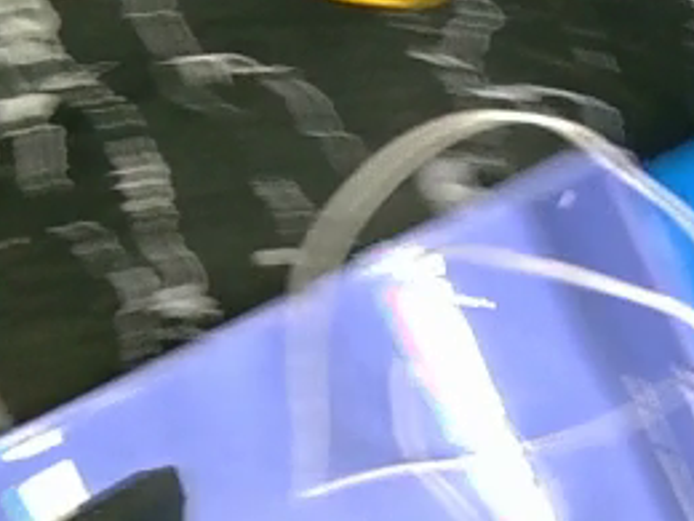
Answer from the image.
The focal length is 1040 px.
### Along the viewing direction, how far away is pixel (404, 215)? Measure in inches.
The z-distance from the camera to pixel (404, 215) is 12.4 in.

### is pixel (433, 316) closer than 6 in to the camera
Reply YES or NO.
NO

### camera to pixel (652, 378) longer than camera to pixel (305, 4)? Reply YES or NO.
NO

### From the camera, how far is pixel (326, 321)? Measure in inches.
Relative to the camera, pixel (326, 321) sits at a depth of 12.0 in.

### depth from camera for pixel (68, 391)
Measure in inches.
The distance between the lens and pixel (68, 391) is 12.0 in.

### What is the true 3D distance from pixel (652, 378) to pixel (404, 215)? Measure in inches.
The distance separating pixel (652, 378) and pixel (404, 215) is roughly 3.5 in.

